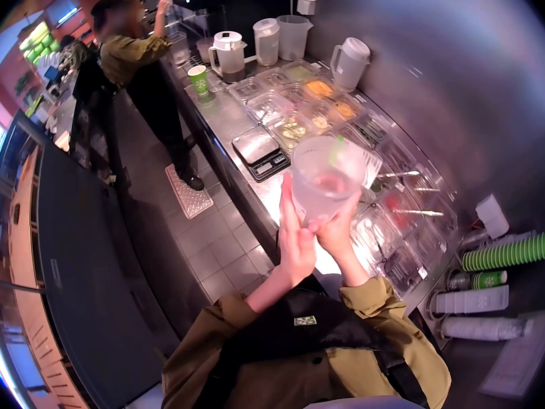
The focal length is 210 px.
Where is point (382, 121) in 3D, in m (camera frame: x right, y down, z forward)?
(0.531, -0.402, 0.858)

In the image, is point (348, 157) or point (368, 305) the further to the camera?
point (368, 305)

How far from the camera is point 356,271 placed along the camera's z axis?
328mm

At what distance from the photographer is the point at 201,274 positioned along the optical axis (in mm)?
1387

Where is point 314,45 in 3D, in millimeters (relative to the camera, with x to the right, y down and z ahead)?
(258, -999, 1021)

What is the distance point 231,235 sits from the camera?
148.3 centimetres

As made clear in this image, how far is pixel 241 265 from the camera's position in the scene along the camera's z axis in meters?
1.397

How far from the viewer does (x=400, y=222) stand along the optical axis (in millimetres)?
690

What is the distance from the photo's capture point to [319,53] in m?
1.034

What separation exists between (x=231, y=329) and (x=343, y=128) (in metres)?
0.849

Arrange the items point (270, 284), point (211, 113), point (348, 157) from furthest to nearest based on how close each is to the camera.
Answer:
point (211, 113), point (270, 284), point (348, 157)

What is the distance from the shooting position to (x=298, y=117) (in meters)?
0.854

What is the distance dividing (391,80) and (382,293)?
3.492ft

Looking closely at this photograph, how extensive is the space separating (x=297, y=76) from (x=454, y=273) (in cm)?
125.3

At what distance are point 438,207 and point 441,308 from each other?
0.434 m

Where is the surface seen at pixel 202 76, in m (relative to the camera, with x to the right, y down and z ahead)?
(-0.322, -0.587, 0.798)

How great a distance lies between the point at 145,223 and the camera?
4.776 ft

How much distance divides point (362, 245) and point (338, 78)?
0.819 m

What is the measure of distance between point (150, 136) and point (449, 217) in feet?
7.961

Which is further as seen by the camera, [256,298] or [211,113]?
[211,113]

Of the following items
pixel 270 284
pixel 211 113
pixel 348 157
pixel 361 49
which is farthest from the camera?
pixel 211 113

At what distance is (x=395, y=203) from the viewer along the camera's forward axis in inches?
28.65
